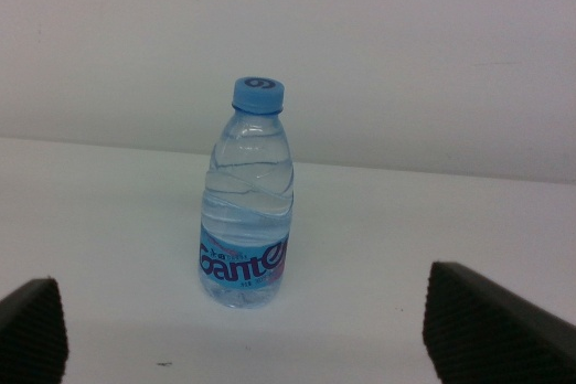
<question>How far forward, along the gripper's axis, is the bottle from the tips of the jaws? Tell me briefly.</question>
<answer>About 20.7 cm.</answer>
